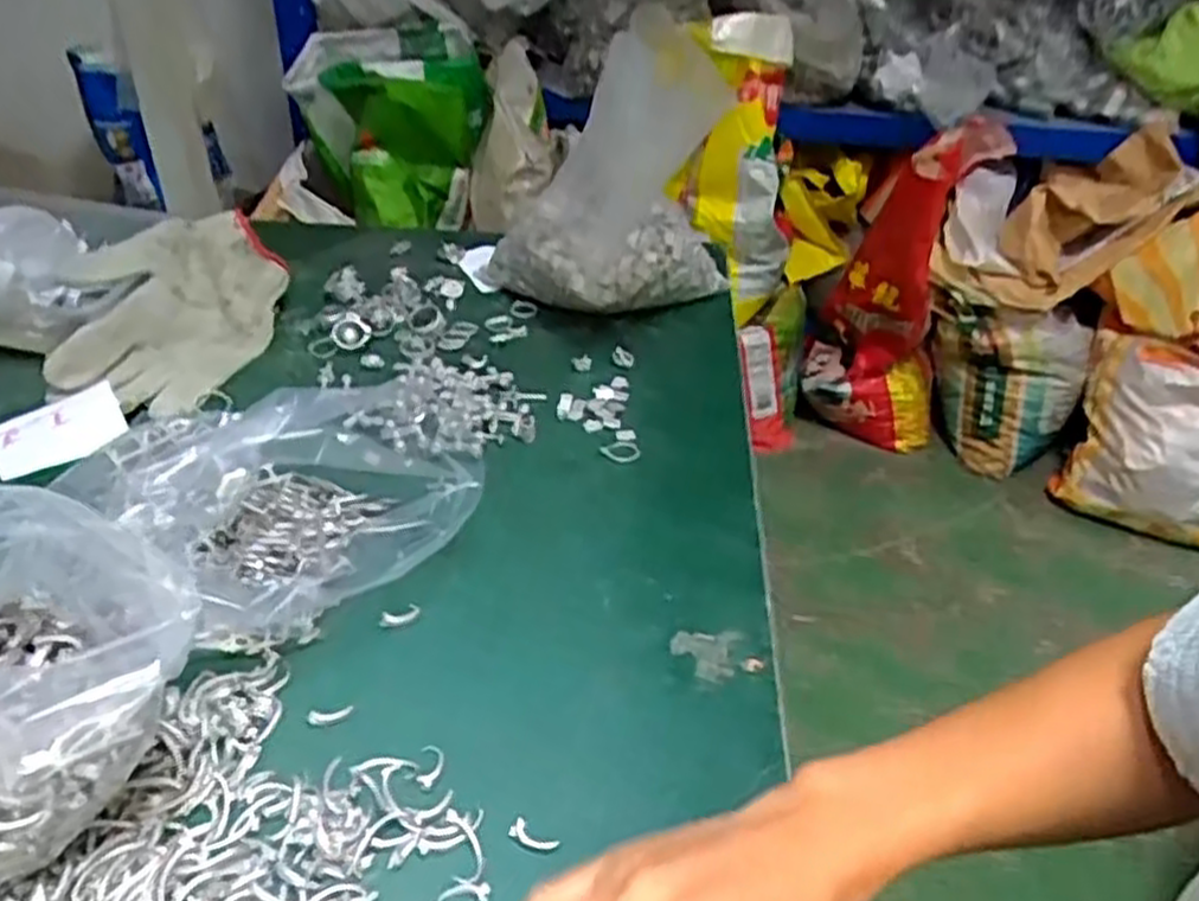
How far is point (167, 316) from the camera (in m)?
0.608
